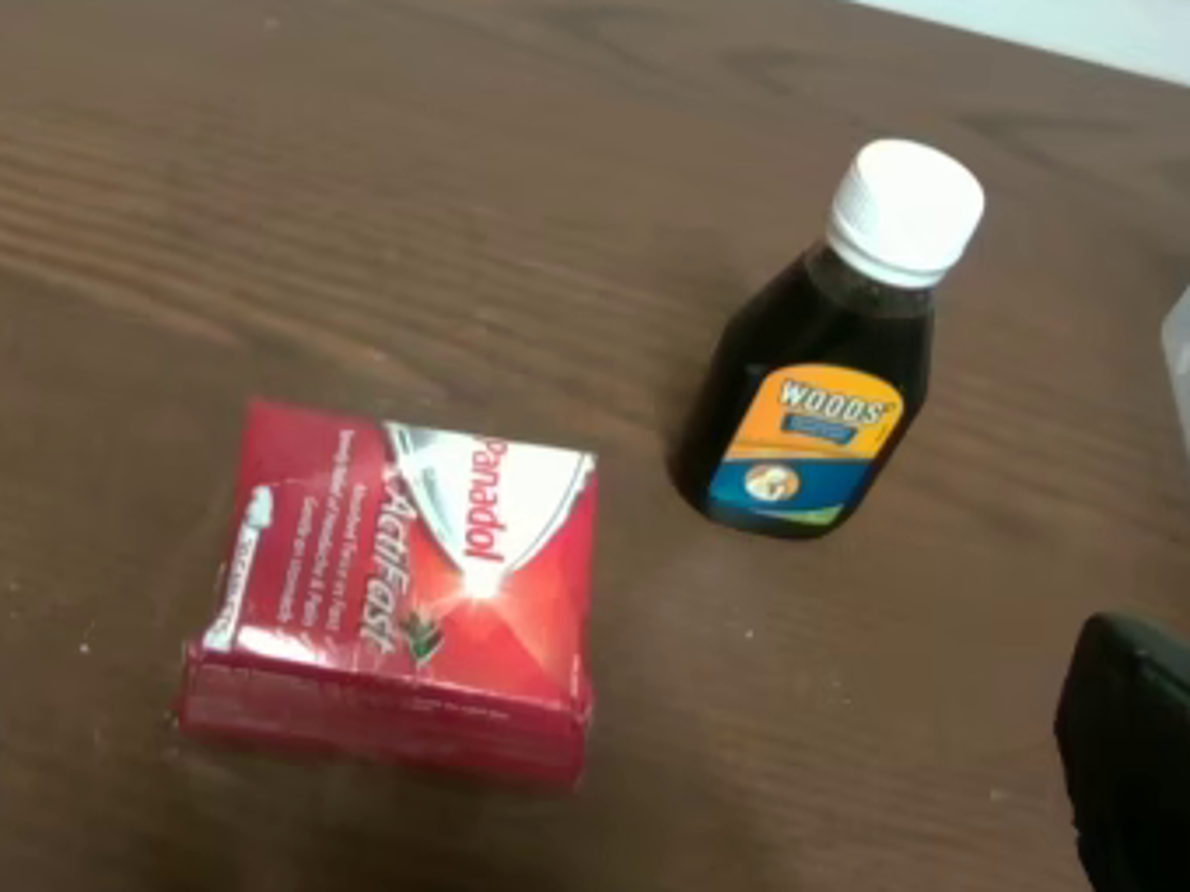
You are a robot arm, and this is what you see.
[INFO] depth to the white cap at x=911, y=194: 25.1 centimeters
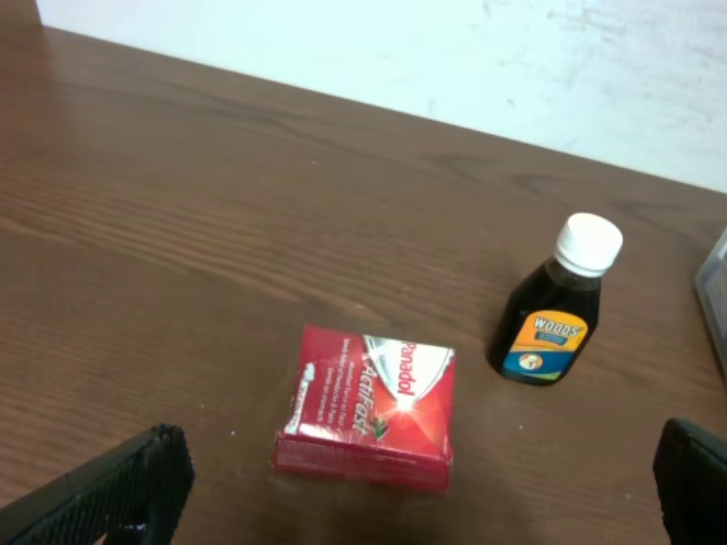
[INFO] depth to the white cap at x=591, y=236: 25.1 centimeters
